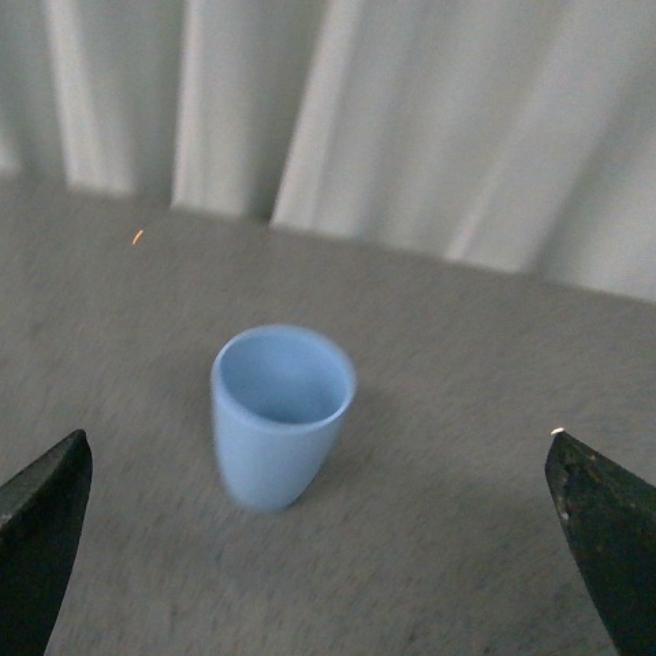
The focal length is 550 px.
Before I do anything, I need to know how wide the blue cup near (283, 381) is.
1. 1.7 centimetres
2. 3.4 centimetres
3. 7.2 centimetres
3
